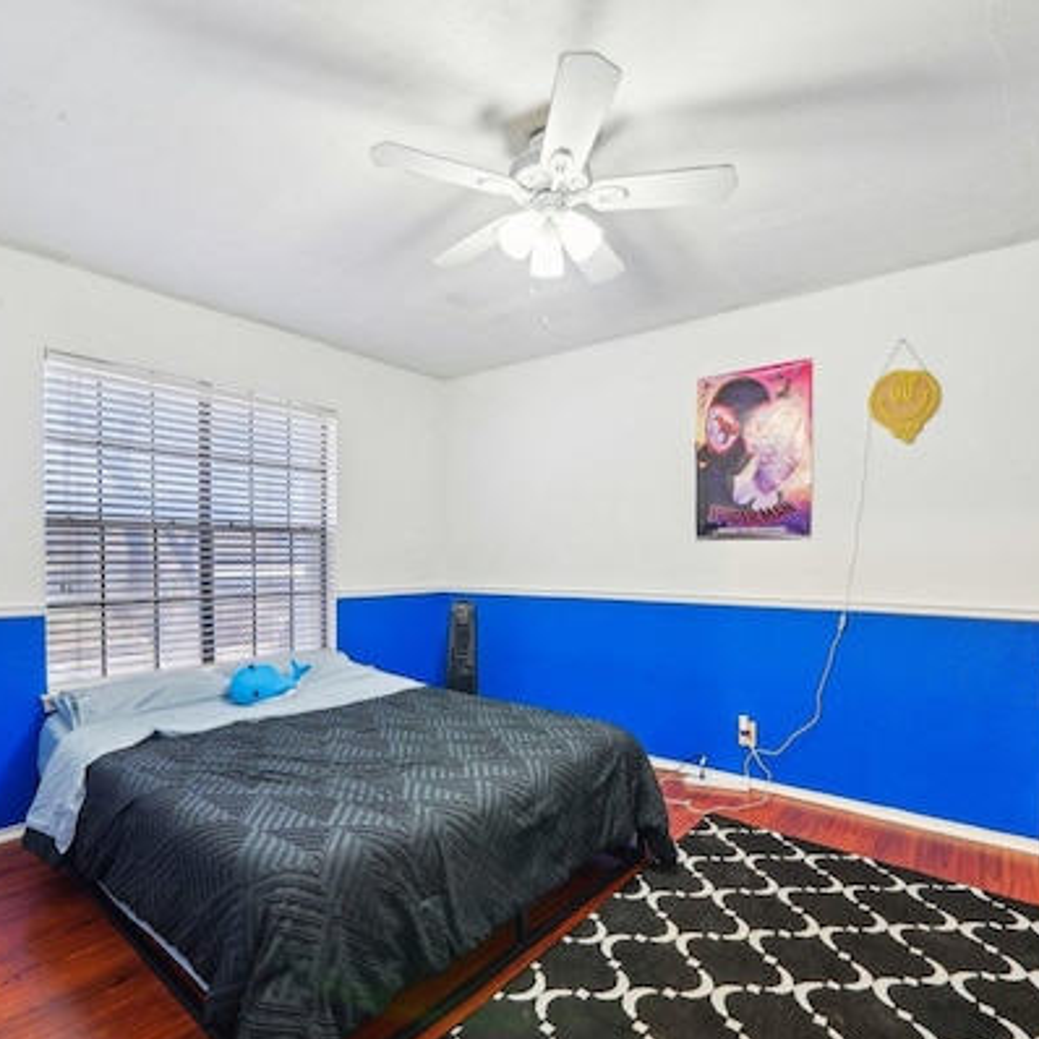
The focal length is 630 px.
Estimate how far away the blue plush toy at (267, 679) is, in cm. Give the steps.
Edges: (223, 693), (311, 668)
True size ≈ 44.7 cm
Size in the image = √((311 − 223)² + (693 − 668)²) = 91 px
Depth = focal length × true size ÷ size in the image = 630 × 44.7 ÷ 91 = 309.5 cm
